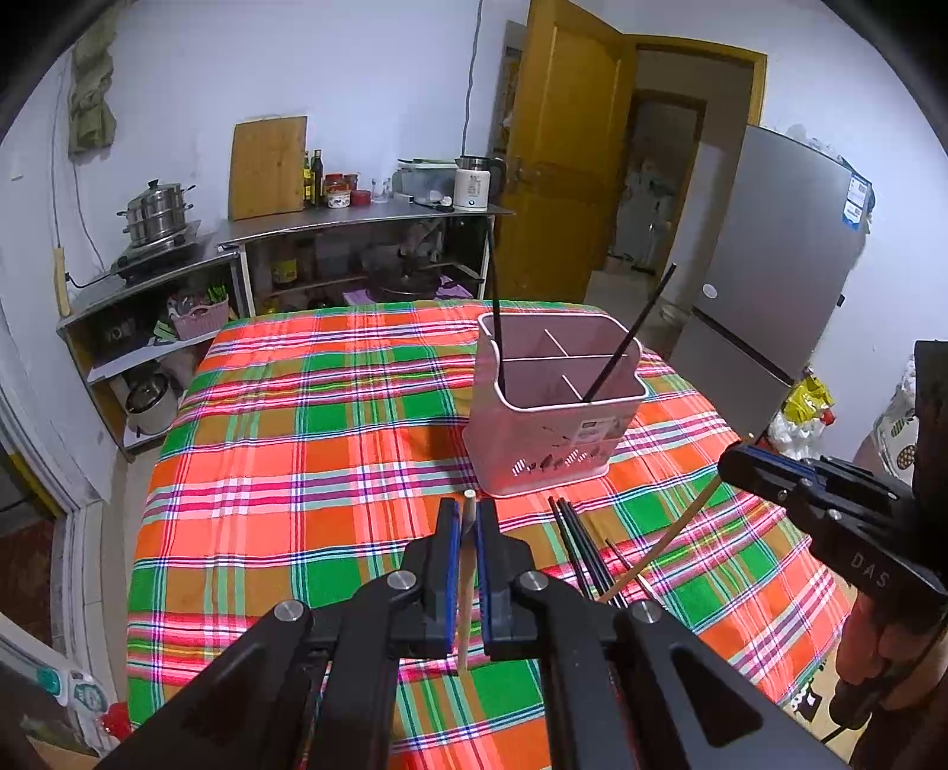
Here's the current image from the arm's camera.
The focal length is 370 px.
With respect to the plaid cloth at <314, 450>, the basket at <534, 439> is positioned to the right in the frame.
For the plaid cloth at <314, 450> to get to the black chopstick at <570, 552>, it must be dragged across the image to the right.
